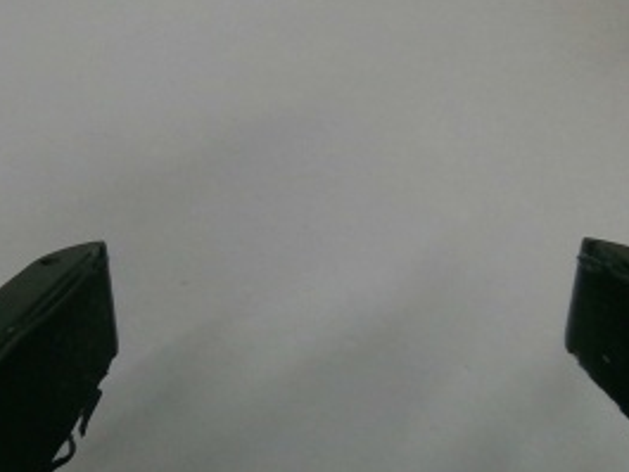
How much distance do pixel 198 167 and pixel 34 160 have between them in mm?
49

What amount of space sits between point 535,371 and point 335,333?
5.0 centimetres

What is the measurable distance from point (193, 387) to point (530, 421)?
0.079 metres

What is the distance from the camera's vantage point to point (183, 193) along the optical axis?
5.84 inches

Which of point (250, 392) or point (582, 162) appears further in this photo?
point (582, 162)

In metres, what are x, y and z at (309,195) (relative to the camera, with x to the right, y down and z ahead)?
(-0.002, -0.012, 0.152)

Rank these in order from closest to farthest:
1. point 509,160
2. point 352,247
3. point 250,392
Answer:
1. point 250,392
2. point 352,247
3. point 509,160

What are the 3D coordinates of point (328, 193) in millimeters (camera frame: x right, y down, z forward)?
(4, -13, 153)

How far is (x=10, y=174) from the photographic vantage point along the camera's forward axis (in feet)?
0.480

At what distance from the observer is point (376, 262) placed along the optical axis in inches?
5.59

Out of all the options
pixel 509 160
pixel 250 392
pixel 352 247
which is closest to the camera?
pixel 250 392

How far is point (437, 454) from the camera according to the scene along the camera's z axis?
0.116 metres

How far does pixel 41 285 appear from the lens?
72 millimetres

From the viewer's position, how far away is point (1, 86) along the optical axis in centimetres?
16.5

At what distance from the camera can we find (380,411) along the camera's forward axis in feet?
0.394

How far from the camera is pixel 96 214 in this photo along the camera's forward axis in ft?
0.466

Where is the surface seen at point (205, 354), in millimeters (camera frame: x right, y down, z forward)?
(-26, 29, 123)

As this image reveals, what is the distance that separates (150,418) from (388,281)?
0.068 metres

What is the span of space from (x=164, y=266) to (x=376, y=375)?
61mm

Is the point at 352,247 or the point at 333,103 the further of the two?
the point at 333,103

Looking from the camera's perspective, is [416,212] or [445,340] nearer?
[445,340]

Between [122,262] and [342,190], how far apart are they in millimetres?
66

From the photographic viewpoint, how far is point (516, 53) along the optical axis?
19.8cm
